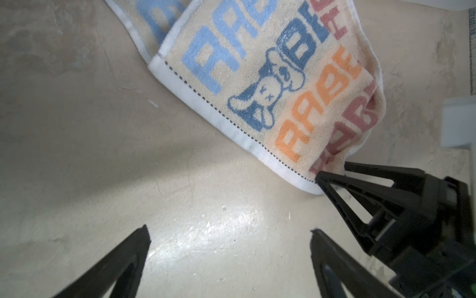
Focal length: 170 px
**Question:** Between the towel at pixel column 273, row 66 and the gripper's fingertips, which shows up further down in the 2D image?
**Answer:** the gripper's fingertips

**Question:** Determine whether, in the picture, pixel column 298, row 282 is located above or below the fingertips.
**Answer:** below

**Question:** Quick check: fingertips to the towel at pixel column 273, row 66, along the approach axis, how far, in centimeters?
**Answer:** 13.5

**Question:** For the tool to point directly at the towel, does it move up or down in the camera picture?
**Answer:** up

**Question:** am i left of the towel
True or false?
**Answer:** true

